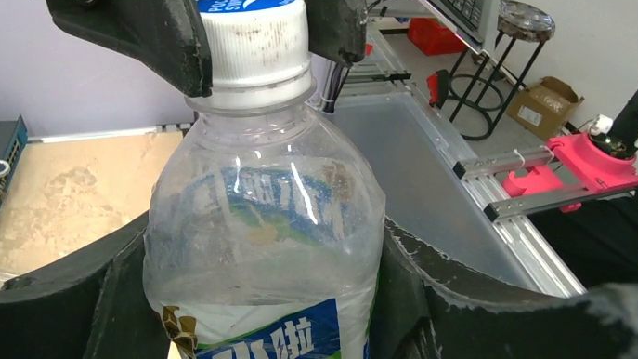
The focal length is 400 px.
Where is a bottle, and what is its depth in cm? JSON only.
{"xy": [264, 233], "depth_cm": 9.1}
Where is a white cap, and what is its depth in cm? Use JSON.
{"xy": [253, 21], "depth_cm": 8.3}
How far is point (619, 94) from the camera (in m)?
2.156
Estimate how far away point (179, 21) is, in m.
0.074
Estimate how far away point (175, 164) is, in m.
0.102
